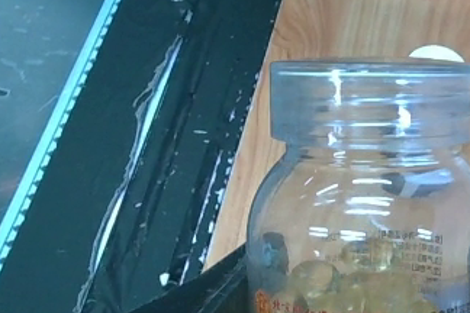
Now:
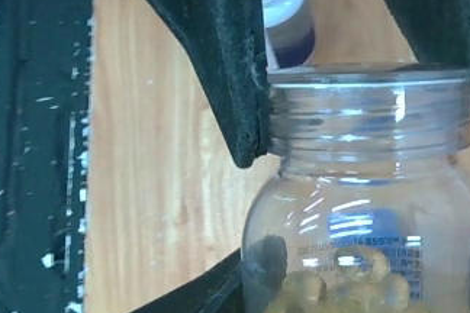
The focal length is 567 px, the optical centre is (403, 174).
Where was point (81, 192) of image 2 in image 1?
[211, 224]
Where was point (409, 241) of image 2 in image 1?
moved
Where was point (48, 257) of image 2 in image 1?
[165, 275]
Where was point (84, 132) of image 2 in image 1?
[227, 171]
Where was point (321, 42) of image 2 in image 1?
hidden
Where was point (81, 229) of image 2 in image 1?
[202, 258]
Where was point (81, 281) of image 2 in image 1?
hidden
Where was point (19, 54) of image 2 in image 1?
[189, 87]
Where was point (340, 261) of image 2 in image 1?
moved
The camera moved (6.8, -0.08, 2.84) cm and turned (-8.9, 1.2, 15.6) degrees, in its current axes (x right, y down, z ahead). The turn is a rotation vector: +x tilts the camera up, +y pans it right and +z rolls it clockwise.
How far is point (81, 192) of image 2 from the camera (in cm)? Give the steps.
In image 1: (211, 224)
Lens distortion: small
With the camera's turn undone = (211, 224) rotated by (8.9, -1.2, -15.6) degrees = (208, 188)
Disparity in x = 208 - 81 = 127 px
Pixels from centre = 208 - 403 = -195 px
Depth = (focal length × move right - pixels from centre × move ahead) / disparity = (567 × 6.8 - (-195) × 2.84) / 127 = (3855.6 - (-553.8)) / 127 = 4409.4 / 127 = 34.7 cm
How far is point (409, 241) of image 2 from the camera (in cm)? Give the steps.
In image 1: it moved, so can't triangulate
Estimated depth ≈ 9.3 cm
